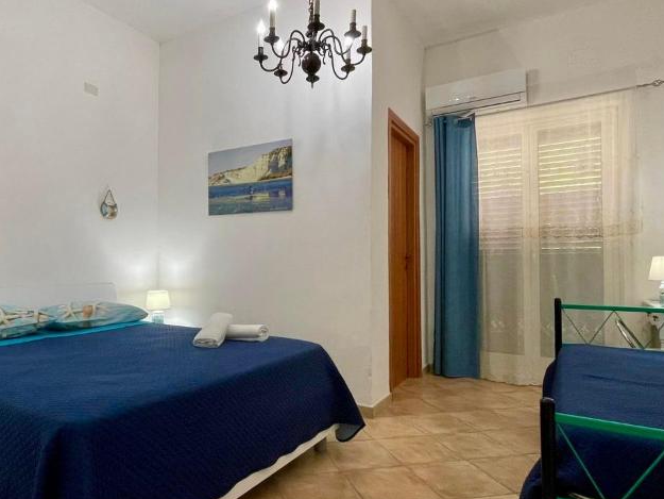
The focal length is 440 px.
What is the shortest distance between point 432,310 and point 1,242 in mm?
3687

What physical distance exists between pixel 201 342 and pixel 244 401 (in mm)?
606

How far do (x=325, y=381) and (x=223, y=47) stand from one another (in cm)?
297

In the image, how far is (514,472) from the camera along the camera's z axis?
8.03 ft

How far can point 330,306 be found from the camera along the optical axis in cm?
329

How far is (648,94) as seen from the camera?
3.87m

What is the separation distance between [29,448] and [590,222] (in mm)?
4134

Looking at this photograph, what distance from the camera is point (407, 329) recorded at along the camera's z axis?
4.15 m

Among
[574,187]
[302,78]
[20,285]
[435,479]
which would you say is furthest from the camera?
[574,187]

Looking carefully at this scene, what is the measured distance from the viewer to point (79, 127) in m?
3.33

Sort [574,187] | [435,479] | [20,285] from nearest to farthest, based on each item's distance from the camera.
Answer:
[435,479] → [20,285] → [574,187]

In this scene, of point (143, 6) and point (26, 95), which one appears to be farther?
point (143, 6)

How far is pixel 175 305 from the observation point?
3933 mm

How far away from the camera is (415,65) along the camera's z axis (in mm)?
4288

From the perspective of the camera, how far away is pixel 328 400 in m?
2.40

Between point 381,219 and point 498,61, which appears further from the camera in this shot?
point 498,61

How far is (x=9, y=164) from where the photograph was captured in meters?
2.83

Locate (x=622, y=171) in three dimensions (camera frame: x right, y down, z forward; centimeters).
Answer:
(216, -59, 390)

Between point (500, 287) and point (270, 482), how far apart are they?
2864mm

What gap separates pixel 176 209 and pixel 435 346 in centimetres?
274

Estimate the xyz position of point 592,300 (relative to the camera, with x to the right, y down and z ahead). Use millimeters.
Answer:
(2007, 412, 3988)

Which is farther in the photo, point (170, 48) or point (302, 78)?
point (170, 48)

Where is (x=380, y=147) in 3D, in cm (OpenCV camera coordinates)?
(31, -74, 337)
